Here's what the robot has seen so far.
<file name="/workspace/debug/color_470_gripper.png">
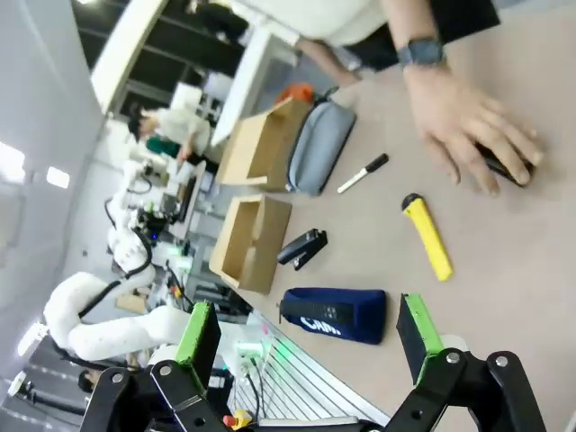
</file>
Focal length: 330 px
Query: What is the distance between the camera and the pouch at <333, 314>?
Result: Roughly 0.44 meters.
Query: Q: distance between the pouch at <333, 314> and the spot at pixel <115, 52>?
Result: ~6.27 meters
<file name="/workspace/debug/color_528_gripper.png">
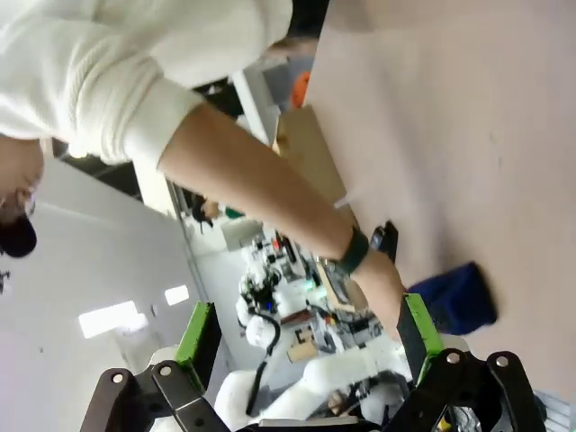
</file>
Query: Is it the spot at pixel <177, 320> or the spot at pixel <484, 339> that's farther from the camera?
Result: The spot at pixel <177, 320>, it's more distant.
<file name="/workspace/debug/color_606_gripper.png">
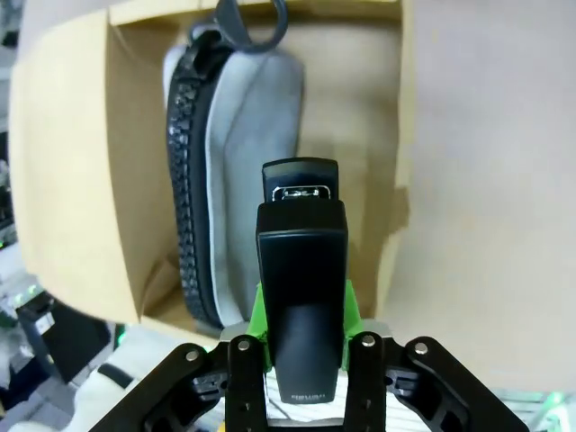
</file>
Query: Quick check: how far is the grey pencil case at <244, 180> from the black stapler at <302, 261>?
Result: The distance is about 0.11 meters.
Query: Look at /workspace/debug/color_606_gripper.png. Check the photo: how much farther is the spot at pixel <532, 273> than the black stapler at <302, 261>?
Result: The gap is 0.13 meters.
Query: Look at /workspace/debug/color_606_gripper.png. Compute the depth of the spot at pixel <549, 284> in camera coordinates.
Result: Somewhere near 0.23 meters.
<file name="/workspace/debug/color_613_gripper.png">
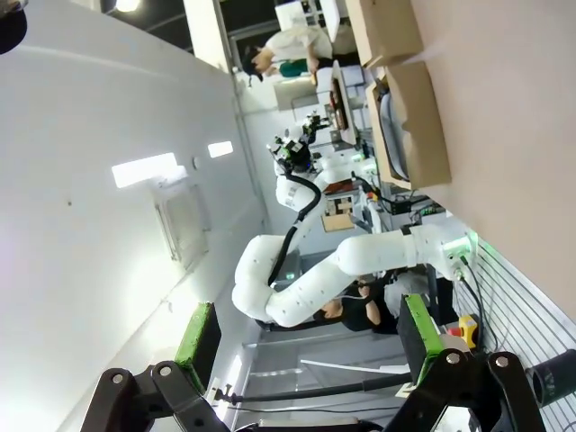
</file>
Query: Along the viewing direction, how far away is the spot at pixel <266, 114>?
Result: Looks like 5.68 meters.
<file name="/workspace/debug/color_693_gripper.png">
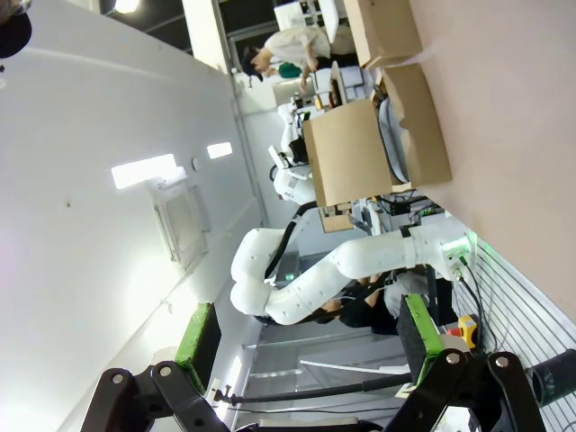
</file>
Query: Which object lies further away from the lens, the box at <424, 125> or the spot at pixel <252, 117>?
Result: The spot at pixel <252, 117> is more distant.
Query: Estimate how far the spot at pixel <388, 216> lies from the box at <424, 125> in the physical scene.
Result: Around 2.20 meters, point to point.
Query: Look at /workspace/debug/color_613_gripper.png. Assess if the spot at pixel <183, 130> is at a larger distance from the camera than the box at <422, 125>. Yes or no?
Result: Yes
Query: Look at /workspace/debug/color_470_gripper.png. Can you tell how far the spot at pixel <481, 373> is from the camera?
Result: The depth is 0.08 meters.
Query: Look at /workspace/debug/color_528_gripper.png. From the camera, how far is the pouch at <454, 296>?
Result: The camera is 0.33 meters from the pouch at <454, 296>.
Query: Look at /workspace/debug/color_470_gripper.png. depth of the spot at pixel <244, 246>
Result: About 0.97 meters from the camera.
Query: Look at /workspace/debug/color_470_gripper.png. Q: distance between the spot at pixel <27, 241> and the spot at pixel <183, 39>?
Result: 4.44 meters
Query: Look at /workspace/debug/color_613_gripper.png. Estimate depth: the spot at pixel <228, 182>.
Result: I'd estimate 4.63 meters.
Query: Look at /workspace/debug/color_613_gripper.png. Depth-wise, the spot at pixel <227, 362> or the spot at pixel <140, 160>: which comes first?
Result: The closer one is the spot at pixel <140, 160>.
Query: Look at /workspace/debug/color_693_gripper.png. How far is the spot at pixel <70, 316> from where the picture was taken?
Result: I'd estimate 1.50 meters.
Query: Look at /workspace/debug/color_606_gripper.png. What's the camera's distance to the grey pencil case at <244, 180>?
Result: 0.20 meters from the camera.
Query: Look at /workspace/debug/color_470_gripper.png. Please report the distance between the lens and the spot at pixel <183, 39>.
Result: Roughly 5.28 meters.
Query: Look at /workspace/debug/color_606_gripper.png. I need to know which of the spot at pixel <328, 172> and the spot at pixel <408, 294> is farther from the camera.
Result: The spot at pixel <408, 294> is further away.
